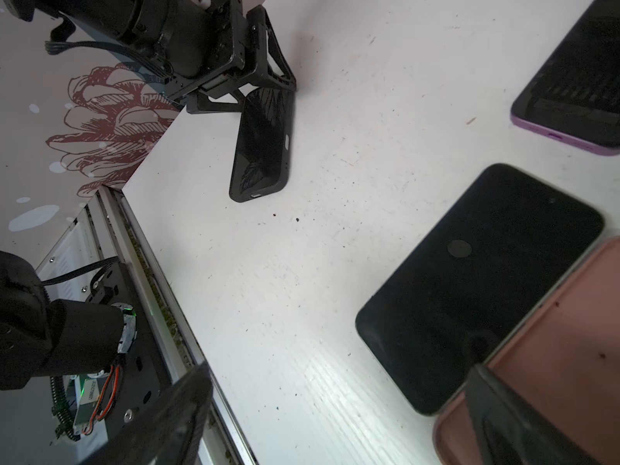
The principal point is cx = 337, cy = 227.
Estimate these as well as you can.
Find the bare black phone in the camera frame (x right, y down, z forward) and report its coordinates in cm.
(8.5, 3.1, 15.8)
